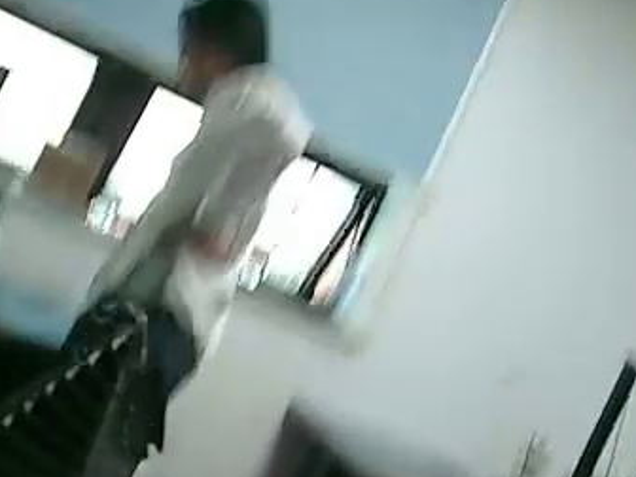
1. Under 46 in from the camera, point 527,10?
No
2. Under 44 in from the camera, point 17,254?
No
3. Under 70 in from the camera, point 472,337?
No
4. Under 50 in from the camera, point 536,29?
No
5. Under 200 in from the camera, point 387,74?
Yes
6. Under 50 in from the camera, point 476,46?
No
